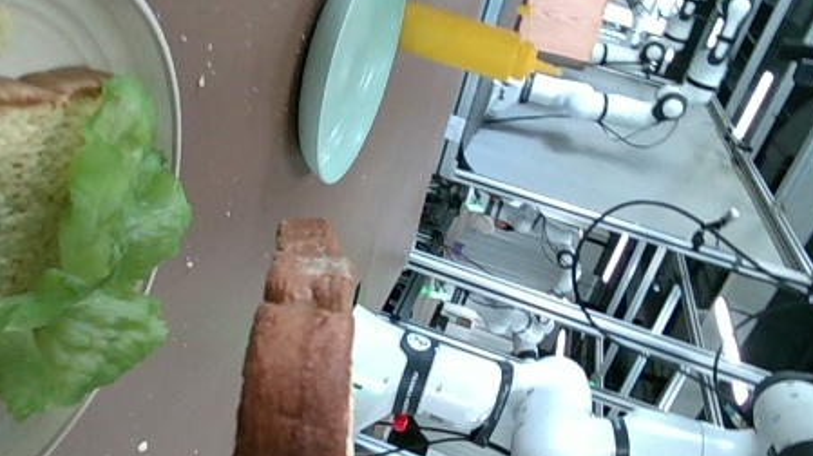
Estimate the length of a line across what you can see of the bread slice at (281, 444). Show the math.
True size ≈ 1.8 cm
Edge pixels: (235, 440), (350, 452)
Size in the image = sqrt((350 - 235)^2 + (452 - 440)^2) = 116 px
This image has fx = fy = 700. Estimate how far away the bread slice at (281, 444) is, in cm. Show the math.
Depth = focal length * true size / size in the image = 700 * 1.8 / 116 = 10.9 cm
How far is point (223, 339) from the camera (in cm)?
54.3
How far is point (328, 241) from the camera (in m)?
0.150
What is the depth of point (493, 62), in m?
0.649
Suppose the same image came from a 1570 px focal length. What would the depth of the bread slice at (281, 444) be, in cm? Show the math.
Depth = focal length * true size / size in the image = 1570 * 1.8 / 116 = 24.4 cm
